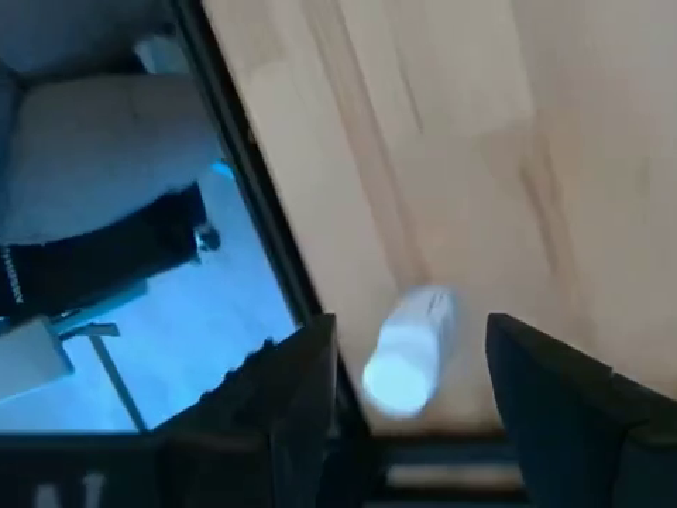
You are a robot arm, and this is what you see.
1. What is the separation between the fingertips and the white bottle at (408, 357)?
149 mm
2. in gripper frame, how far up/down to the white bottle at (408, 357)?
87 mm down
